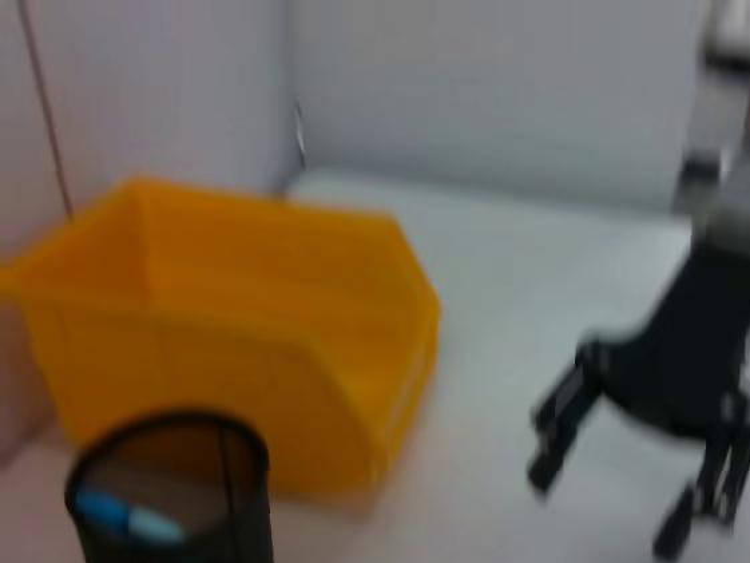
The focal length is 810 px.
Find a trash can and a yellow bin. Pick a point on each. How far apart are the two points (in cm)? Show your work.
Trash can: pixel (167, 504), depth ~ 39.2 cm
Yellow bin: pixel (284, 353), depth ~ 40.8 cm
Difference in the image plane ~ 8.9 cm
Depth difference = 40.8 - 39.2 = 1.6 cm
Distance = sqrt(difference in the image plane**2 + depth difference**2) = sqrt(8.9**2 + 1.6**2) = 9.0 cm
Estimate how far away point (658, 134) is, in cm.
77.7
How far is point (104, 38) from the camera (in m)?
0.520
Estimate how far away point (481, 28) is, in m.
0.771
